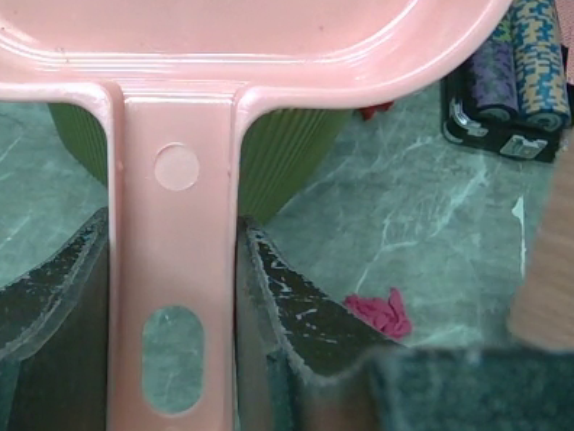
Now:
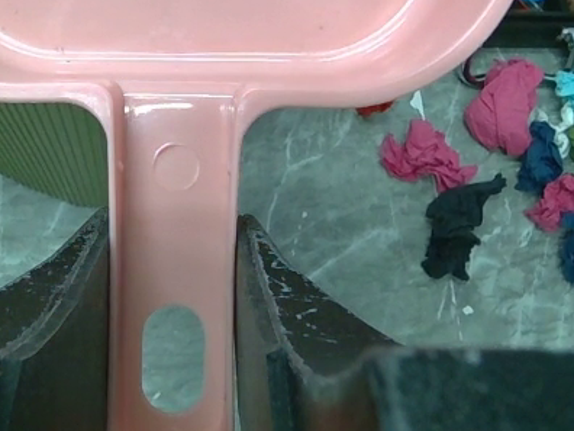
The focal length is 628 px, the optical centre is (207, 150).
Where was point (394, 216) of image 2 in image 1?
[480, 317]
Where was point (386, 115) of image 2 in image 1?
[485, 217]
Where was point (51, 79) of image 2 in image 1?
moved
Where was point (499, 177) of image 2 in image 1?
out of view
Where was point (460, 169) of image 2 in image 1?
hidden
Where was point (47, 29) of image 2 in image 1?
moved
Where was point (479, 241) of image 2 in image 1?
hidden
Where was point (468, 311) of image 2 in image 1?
hidden
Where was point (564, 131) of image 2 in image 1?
out of view
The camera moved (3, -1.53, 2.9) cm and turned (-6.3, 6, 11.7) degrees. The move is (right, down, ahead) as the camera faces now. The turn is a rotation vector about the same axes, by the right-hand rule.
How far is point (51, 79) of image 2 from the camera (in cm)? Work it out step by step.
Same point in image 1: it moved, so can't triangulate
Depth ~ 12.9 cm
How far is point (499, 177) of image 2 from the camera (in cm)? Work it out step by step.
Same point in image 1: out of view, so can't triangulate
Depth ~ 45.1 cm
